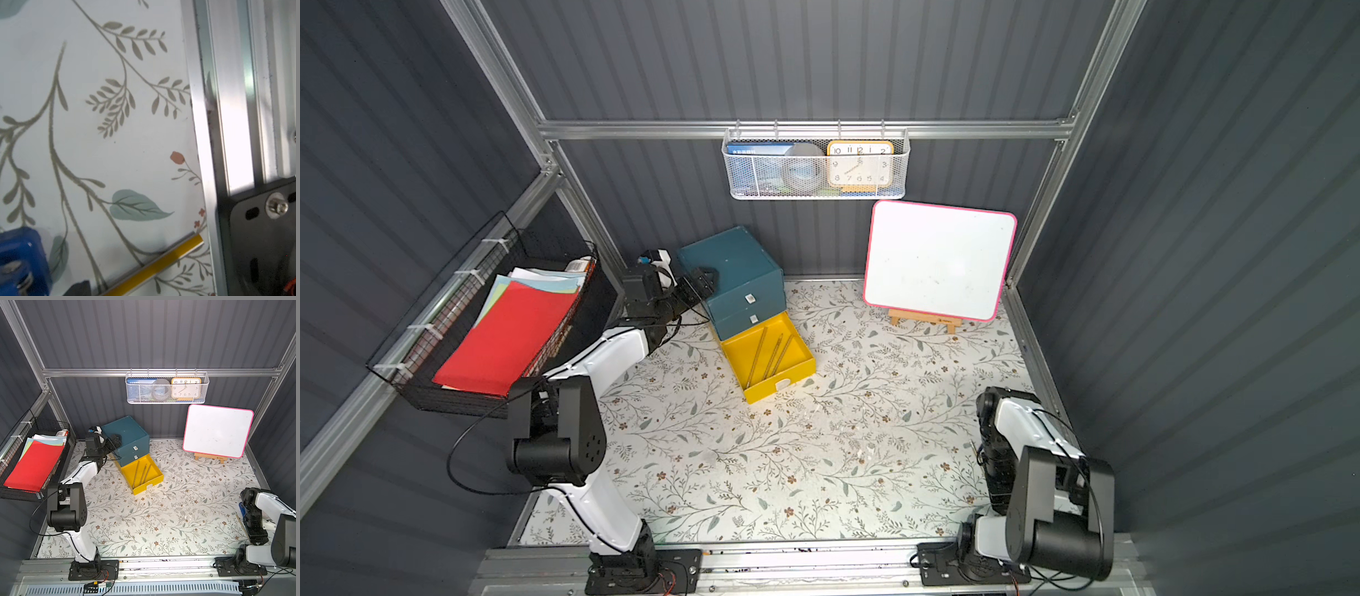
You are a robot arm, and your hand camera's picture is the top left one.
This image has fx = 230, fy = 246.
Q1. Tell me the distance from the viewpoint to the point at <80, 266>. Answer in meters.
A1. About 0.112 meters

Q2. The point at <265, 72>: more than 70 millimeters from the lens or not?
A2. Yes

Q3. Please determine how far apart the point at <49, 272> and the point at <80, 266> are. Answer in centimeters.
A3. About 1.3 centimeters

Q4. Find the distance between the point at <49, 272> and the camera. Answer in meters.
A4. About 0.106 meters

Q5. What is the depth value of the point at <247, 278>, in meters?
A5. About 0.134 meters

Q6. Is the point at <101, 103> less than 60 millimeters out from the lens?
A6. No

